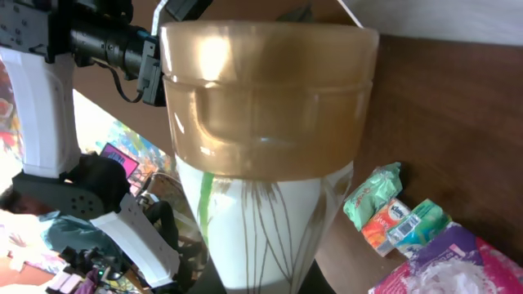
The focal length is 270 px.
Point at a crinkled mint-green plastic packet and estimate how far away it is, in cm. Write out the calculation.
Pixel: (382, 187)
Opposite edges: (349, 217), (399, 169)
Size in the image = √((399 − 349)² + (217 − 169)²) = 69 px
Actual size ≈ 11.2 cm
Depth = focal length × actual size ÷ size in the image = 270 × 11.2 ÷ 69 = 43.8 cm
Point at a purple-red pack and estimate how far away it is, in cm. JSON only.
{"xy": [458, 265], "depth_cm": 25.9}
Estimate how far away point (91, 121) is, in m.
2.350
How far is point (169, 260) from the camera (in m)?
0.519
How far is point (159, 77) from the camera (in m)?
0.273
